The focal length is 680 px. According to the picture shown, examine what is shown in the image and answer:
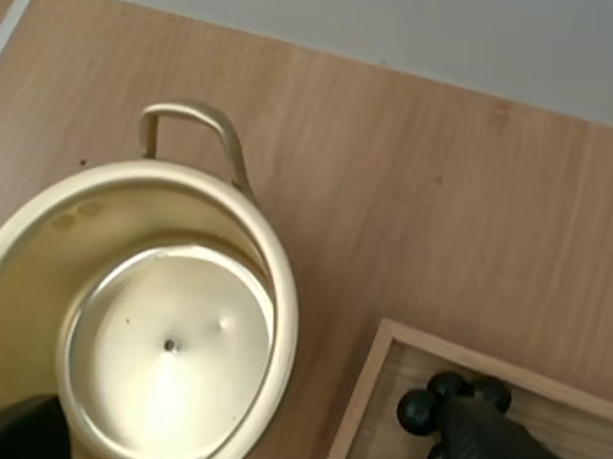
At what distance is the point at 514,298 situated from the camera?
0.35 m

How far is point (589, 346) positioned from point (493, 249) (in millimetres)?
69

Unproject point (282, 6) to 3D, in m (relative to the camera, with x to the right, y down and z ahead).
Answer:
(-0.013, -0.129, 0.395)

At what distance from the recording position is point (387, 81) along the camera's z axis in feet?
1.33

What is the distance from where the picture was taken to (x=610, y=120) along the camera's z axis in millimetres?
366

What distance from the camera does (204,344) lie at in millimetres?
363

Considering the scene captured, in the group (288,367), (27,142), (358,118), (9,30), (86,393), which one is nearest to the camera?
(288,367)

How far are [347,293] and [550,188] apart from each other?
4.90 inches

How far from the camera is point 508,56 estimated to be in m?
0.35

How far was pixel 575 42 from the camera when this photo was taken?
320 millimetres

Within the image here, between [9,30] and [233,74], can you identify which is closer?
[233,74]

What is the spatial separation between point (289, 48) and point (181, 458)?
9.85 inches

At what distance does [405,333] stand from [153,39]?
0.26 m

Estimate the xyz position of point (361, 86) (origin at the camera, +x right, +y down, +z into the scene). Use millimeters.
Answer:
(33, -86, 408)

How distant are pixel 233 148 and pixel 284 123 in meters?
0.10

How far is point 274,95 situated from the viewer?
1.370 ft

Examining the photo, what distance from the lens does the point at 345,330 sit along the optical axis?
0.36 meters

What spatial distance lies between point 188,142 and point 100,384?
0.493 feet

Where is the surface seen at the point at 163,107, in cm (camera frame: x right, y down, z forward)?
(-6.6, -5.7, 32.1)

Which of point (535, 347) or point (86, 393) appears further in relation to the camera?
point (86, 393)

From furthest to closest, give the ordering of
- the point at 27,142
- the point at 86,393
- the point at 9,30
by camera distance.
1. the point at 9,30
2. the point at 27,142
3. the point at 86,393

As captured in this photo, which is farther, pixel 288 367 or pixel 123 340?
pixel 123 340

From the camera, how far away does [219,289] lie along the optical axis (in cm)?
36.7
